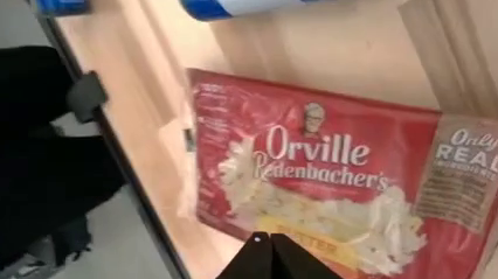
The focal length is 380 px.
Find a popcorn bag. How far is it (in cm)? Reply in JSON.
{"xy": [351, 200], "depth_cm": 17.9}
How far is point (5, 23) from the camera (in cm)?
144.7
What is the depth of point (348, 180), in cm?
17.6
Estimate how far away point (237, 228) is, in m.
0.234
